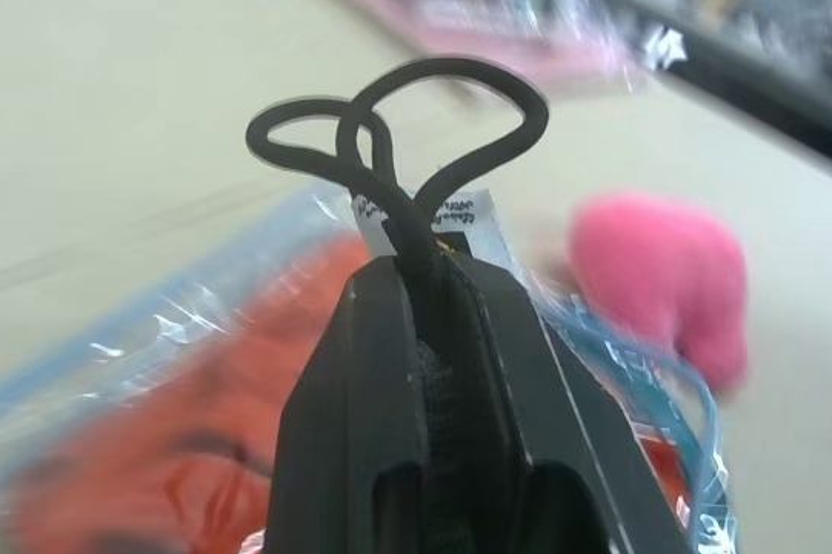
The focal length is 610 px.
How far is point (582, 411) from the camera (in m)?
0.062
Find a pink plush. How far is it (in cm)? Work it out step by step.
Location: (658, 268)
Opposite edges: (578, 216), (743, 322)
Apparent size = √((743 − 578)² + (322 − 216)²) = 196 px
Real size ≈ 9.1 cm
Distance from the camera = focal length × real size ÷ apparent size = 610 × 9.1 ÷ 196 = 28.3 cm
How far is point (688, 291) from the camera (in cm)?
28.6
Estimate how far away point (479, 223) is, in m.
0.108
